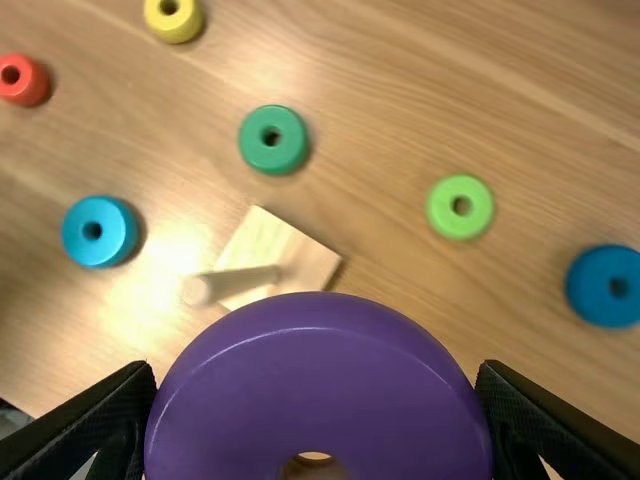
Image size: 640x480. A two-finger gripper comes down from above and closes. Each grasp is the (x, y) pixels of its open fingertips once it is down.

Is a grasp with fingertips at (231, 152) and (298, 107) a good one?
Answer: Yes

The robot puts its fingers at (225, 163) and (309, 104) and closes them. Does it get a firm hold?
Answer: Yes

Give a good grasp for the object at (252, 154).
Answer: [[233, 164], [315, 123]]

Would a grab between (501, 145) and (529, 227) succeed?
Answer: No

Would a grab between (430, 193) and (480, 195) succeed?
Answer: No

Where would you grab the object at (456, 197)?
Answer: [[438, 168], [471, 249]]

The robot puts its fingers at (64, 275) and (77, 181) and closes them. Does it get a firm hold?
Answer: No

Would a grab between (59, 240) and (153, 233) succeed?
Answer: Yes

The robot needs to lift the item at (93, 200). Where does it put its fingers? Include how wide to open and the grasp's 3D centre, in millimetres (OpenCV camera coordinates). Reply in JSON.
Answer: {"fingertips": [[99, 280], [112, 185]], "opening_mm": 84, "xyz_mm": [-181, -8, 336]}

